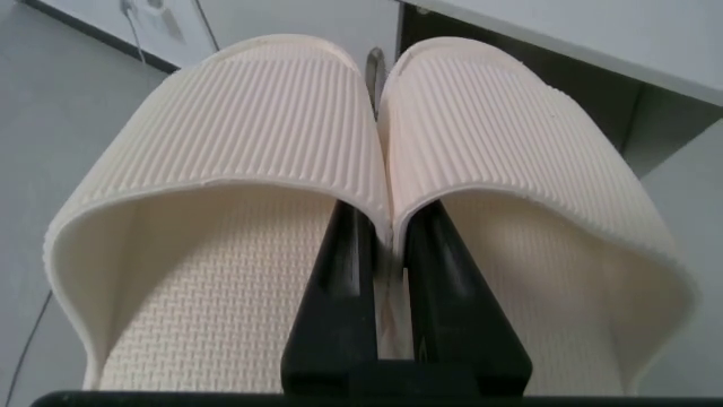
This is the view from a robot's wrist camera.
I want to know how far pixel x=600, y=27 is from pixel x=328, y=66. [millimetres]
approx. 257 mm
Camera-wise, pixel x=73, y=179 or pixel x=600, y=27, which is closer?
pixel x=600, y=27
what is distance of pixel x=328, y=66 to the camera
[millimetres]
approx. 186 mm
